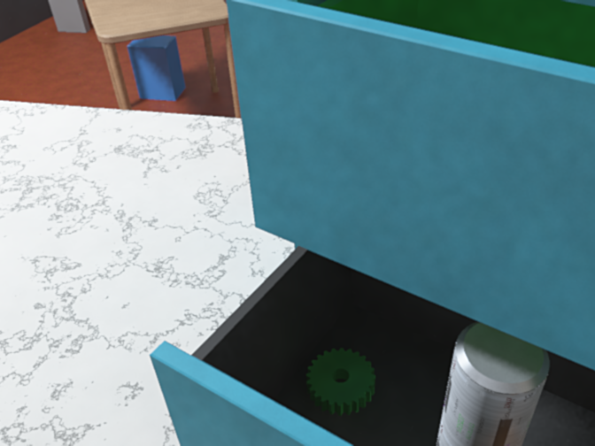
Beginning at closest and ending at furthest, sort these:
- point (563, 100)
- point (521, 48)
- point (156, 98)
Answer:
point (563, 100), point (521, 48), point (156, 98)

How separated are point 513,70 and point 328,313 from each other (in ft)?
1.058

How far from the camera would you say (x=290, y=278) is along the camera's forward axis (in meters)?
0.427

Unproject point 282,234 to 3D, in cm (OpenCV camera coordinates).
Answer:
(-0.9, 0.7, 37.0)

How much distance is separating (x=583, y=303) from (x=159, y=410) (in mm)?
354

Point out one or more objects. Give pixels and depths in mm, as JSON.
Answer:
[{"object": "gear", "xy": [336, 391], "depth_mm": 460}]

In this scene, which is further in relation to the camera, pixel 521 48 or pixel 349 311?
pixel 349 311

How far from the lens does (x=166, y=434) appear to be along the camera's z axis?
1.566ft

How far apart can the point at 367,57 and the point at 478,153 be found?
0.064 meters

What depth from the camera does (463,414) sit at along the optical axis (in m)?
0.348

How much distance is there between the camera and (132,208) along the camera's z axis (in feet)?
2.310

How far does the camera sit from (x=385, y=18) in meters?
0.414

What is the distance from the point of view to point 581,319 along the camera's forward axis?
0.272 metres

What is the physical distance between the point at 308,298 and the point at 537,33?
257 mm

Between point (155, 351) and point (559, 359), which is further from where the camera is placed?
point (559, 359)

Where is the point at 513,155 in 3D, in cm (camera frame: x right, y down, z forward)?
(9.1, -2.9, 24.6)

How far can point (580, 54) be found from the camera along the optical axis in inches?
15.78

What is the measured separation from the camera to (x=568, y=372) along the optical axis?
1.439 ft
